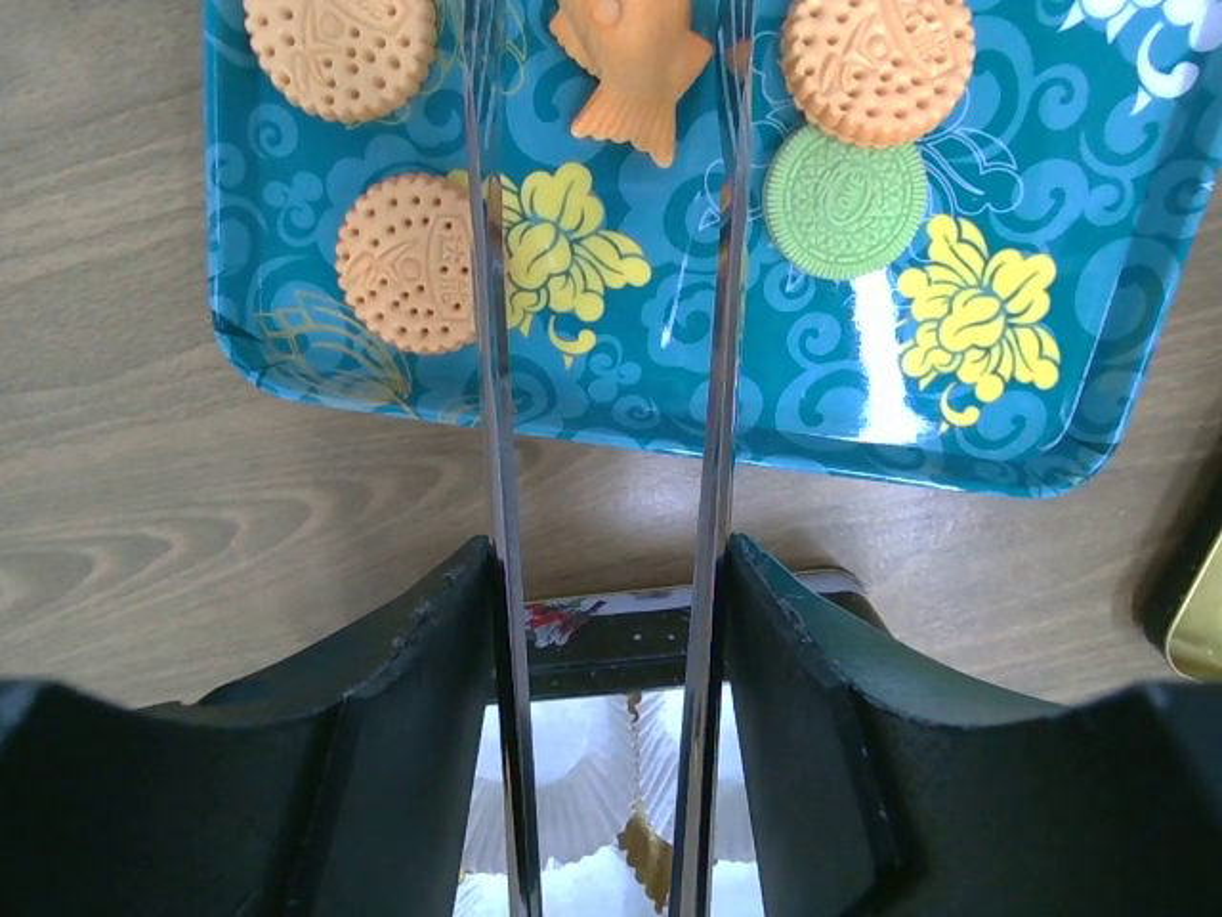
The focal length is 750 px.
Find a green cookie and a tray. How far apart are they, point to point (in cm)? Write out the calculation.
Green cookie: at (842, 201), depth ≈ 20.1 cm
Tray: at (1075, 153), depth ≈ 20.7 cm
Offset in the image plane ≈ 6.9 cm
Depth offset = 20.7 - 20.1 = 0.6 cm
Total distance = √(offset in the image plane² + depth offset²) = √(6.9² + 0.6²) = 6.9 cm
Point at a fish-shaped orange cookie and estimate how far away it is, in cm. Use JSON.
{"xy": [642, 48], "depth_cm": 18.5}
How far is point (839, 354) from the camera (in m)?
0.223
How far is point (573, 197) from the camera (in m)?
0.209
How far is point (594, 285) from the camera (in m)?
0.216
